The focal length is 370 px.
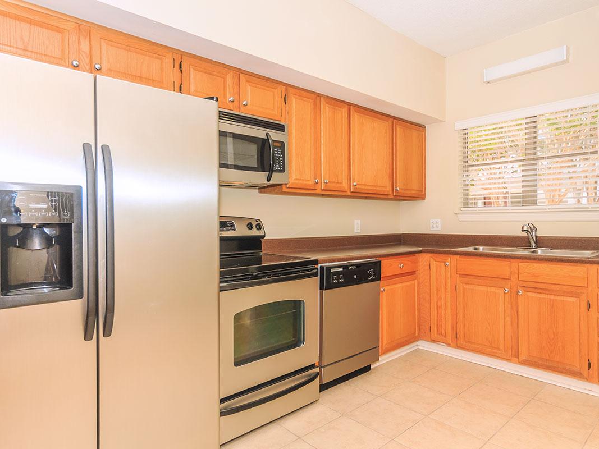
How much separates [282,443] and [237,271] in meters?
0.93

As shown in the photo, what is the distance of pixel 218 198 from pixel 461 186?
9.10 ft

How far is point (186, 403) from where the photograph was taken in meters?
1.67

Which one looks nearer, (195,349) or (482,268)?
(195,349)

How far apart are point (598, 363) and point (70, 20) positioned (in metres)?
3.60

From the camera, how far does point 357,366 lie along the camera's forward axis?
2.68 metres

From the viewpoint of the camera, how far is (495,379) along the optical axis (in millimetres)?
2725

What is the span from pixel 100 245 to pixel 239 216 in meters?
1.24

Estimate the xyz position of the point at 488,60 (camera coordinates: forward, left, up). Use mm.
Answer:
(3453, -1761, 1528)

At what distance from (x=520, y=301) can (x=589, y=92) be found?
5.69 feet

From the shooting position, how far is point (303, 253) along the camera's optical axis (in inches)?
117

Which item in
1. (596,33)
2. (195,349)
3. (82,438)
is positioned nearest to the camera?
(82,438)

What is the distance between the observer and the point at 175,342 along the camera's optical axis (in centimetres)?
163

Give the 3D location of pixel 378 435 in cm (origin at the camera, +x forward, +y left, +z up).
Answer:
(202, -43, -115)

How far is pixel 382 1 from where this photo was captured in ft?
9.01

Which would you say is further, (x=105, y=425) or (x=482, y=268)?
(x=482, y=268)

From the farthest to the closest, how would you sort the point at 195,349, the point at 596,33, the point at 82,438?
1. the point at 596,33
2. the point at 195,349
3. the point at 82,438

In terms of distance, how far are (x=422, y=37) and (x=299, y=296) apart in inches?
102

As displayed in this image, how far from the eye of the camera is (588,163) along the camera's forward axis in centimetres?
293

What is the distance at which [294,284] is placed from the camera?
222 cm

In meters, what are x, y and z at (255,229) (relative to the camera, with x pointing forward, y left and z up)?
(2.42, 0.29, -0.03)

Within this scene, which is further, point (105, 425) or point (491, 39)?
point (491, 39)

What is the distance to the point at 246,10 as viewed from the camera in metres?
2.15
